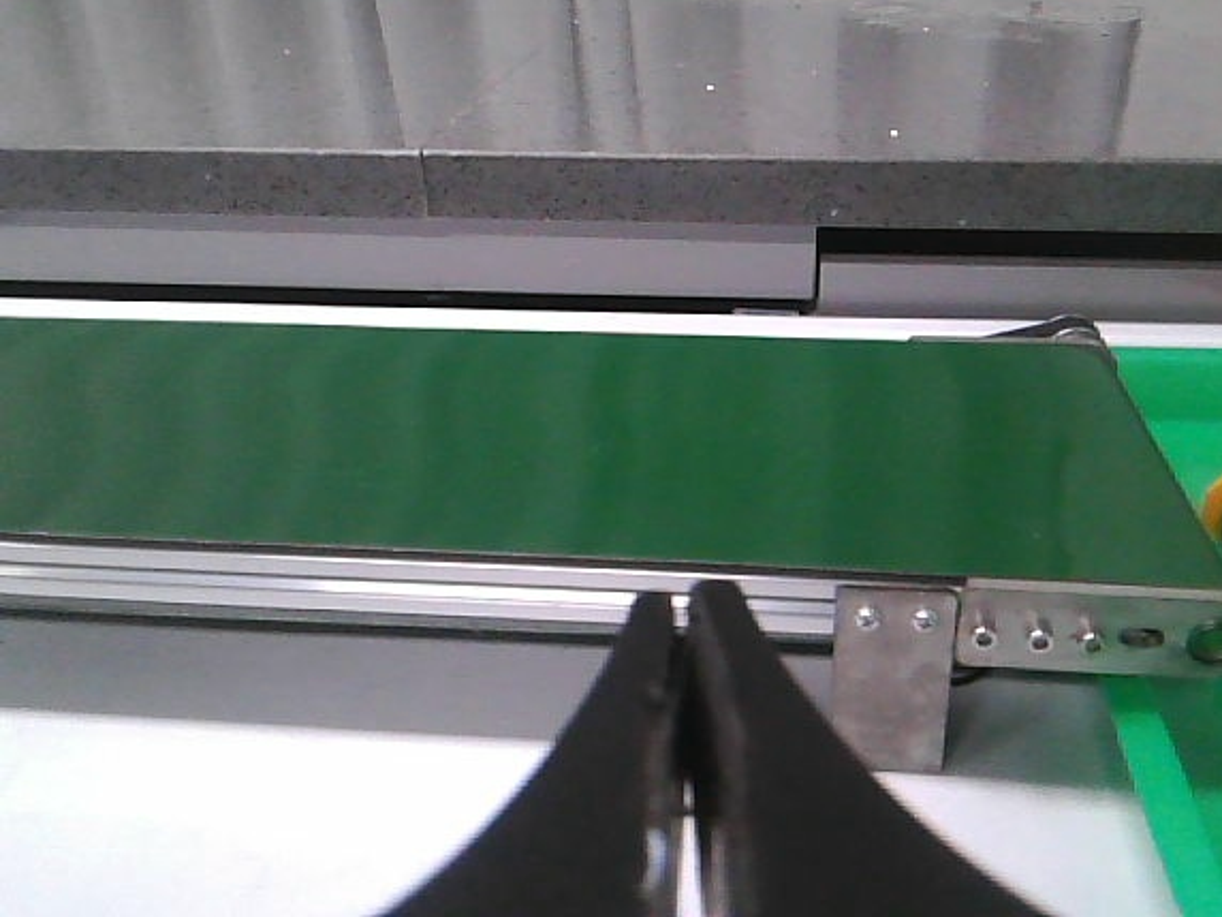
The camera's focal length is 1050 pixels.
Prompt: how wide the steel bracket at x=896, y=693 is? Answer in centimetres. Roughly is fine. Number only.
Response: 3

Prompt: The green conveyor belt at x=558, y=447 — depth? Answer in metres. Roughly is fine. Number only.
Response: 0.35

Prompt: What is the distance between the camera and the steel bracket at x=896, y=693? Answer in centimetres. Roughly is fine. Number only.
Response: 31

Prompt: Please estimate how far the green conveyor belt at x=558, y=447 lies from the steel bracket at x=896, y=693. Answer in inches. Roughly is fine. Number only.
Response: 5

